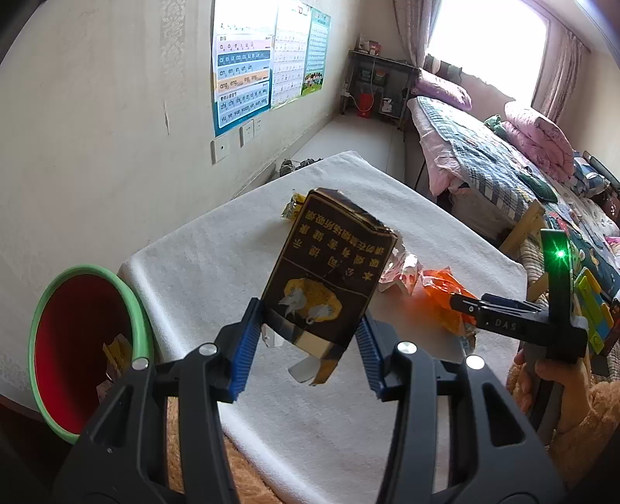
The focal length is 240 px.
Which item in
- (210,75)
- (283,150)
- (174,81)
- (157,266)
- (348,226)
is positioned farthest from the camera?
(283,150)

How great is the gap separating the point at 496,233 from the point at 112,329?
1008 millimetres

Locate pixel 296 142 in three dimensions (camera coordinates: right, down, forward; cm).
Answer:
(-7.7, -64.0, 142.2)

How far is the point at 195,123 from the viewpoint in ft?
1.926

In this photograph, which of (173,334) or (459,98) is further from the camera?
(459,98)

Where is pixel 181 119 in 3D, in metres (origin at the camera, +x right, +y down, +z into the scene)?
(-0.350, -0.341, 0.525)

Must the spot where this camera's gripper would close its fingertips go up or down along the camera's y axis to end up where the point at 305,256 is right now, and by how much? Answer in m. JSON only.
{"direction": "up", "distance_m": 0.029}

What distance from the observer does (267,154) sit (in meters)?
1.132

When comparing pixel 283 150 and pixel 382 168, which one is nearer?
pixel 283 150

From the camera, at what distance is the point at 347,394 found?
213mm

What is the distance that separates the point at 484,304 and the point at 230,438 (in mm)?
261

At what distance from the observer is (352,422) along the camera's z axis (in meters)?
0.191

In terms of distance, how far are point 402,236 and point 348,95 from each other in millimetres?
2257

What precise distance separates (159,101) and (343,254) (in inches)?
23.96

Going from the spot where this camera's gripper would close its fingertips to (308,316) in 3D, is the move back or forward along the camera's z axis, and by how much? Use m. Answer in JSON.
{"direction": "back", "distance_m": 0.027}

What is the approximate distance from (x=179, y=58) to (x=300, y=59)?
2.768 ft

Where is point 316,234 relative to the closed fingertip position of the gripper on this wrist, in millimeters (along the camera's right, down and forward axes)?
(4, -39, -22)

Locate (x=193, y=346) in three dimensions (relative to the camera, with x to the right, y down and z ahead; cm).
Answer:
(-12.8, 11.4, 22.7)

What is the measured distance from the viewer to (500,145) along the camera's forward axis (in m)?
1.049

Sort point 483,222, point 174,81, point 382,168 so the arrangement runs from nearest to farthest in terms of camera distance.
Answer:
point 174,81, point 483,222, point 382,168

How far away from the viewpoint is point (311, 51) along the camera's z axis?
106.9cm

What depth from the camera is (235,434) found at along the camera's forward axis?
0.481ft

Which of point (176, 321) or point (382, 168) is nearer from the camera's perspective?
point (176, 321)

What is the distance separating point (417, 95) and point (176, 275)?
2.387 metres

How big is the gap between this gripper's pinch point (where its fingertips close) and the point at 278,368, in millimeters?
140

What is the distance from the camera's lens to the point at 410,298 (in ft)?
0.992

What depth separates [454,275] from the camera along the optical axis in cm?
33.7
